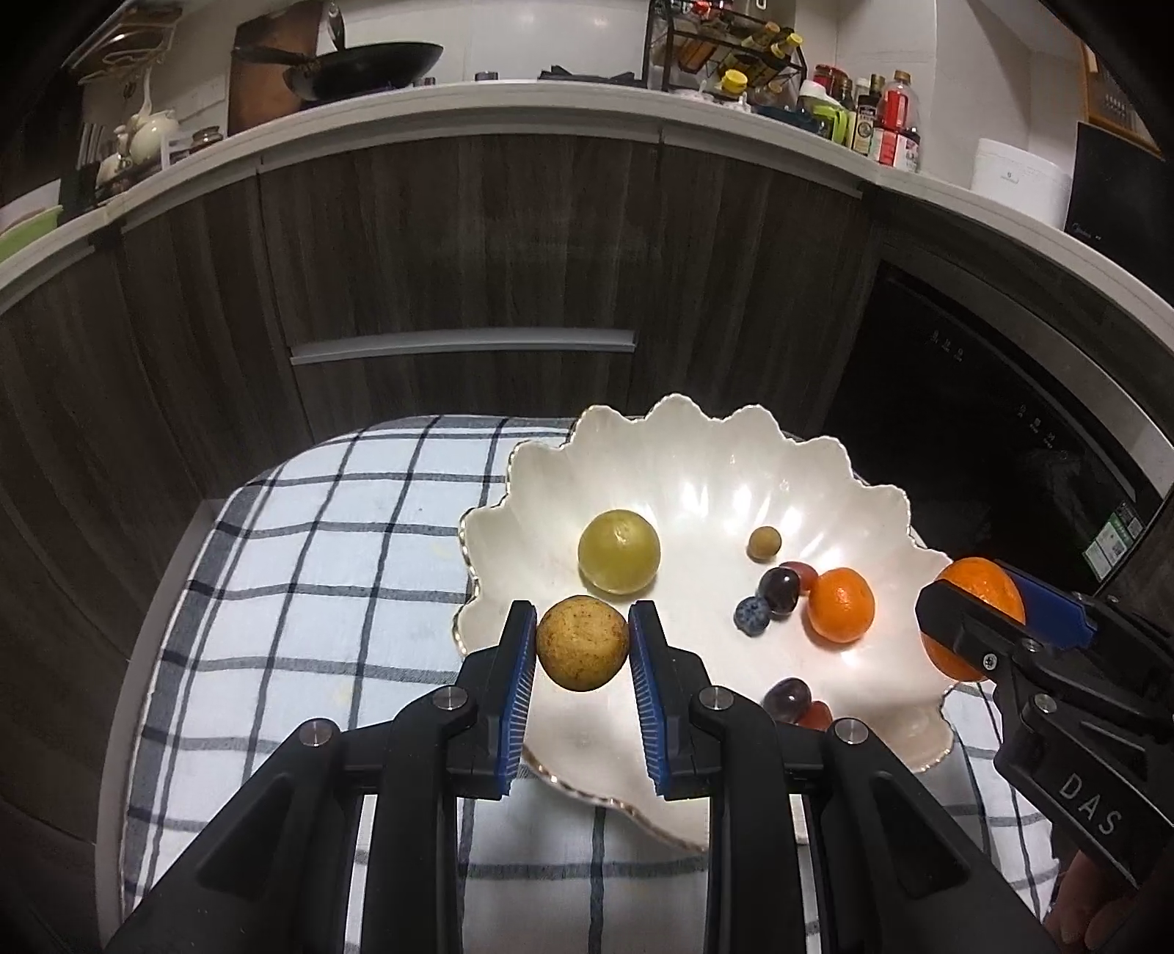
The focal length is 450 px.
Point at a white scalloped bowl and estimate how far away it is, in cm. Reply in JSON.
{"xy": [704, 483], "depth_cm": 31.3}
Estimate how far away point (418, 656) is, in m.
0.228
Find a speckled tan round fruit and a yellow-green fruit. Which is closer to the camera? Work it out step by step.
Speckled tan round fruit: at (582, 643), depth: about 10.6 cm
Yellow-green fruit: at (618, 551), depth: about 24.1 cm
Comparison: 10.6 < 24.1
Answer: speckled tan round fruit
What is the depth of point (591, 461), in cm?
29.0
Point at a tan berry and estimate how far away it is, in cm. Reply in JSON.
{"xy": [763, 543], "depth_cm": 27.8}
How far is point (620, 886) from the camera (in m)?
0.149
